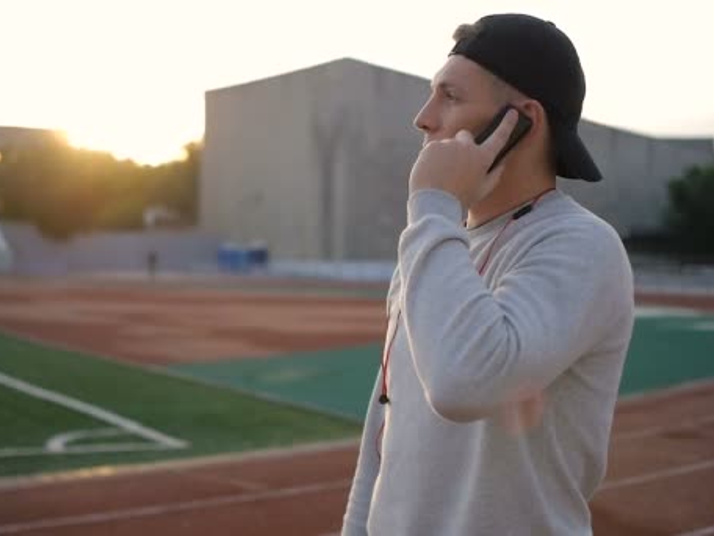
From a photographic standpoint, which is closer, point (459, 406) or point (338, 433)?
point (459, 406)

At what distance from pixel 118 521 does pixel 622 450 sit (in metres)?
4.42

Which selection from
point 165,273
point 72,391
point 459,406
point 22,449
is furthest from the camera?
point 165,273

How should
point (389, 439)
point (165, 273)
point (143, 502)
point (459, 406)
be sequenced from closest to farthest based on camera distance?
point (459, 406) < point (389, 439) < point (143, 502) < point (165, 273)

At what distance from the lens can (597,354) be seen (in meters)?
1.50

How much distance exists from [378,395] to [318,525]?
187 inches

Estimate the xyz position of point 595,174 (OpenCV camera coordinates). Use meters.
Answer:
(0.36, -0.14, 1.59)

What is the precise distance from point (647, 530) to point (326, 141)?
3602mm

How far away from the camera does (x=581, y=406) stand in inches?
59.1

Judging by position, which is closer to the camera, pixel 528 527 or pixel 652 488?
pixel 528 527

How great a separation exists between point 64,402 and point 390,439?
32.5 ft

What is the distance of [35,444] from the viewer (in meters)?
8.84

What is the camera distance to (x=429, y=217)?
4.67 ft

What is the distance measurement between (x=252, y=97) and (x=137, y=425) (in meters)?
7.08

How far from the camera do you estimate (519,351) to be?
1336 millimetres

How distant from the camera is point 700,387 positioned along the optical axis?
13.0 metres

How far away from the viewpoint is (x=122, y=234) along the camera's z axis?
183 ft

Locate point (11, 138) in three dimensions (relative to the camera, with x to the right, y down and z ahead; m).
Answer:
(-1.40, -0.53, 4.19)

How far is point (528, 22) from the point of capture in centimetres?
152

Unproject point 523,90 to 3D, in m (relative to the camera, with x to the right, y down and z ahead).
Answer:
(0.24, -0.26, 1.52)

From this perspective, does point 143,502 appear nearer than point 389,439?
No

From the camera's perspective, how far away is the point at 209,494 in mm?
7154

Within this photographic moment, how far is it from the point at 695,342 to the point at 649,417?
321 inches
